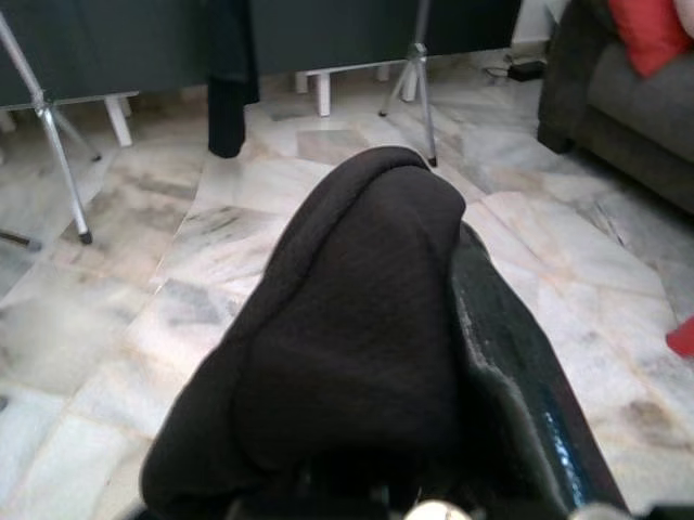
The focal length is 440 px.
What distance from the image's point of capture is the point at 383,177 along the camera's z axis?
0.072 meters

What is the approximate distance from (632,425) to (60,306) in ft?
4.065

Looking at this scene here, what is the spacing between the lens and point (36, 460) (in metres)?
0.753

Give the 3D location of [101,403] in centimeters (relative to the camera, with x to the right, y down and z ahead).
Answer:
(-47.0, 28.2, 82.9)

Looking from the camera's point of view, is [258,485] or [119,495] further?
[119,495]

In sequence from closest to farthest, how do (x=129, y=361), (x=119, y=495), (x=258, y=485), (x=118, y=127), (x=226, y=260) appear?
1. (x=258, y=485)
2. (x=119, y=495)
3. (x=129, y=361)
4. (x=226, y=260)
5. (x=118, y=127)

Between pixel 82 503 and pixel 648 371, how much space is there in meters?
1.102

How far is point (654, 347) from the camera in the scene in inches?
38.34

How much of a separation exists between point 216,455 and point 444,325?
4.1 cm

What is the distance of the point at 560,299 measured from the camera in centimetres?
106.9

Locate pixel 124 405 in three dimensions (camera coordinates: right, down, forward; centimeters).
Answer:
(-42.4, 28.5, 82.6)

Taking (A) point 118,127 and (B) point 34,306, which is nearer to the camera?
(B) point 34,306

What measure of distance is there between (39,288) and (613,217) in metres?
1.568

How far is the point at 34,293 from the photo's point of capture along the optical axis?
103.0 cm

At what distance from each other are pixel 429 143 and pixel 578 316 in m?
0.730

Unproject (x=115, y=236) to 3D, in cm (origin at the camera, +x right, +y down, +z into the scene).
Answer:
(-62.9, -5.0, 118.1)

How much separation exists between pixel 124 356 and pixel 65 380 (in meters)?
0.111

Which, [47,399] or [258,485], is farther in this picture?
[47,399]

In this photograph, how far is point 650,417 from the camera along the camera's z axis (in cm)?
85.8

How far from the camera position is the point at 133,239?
1.175 m

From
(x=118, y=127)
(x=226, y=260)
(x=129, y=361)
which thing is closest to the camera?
(x=129, y=361)

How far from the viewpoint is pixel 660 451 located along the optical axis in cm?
81.3

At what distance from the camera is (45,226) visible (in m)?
1.204
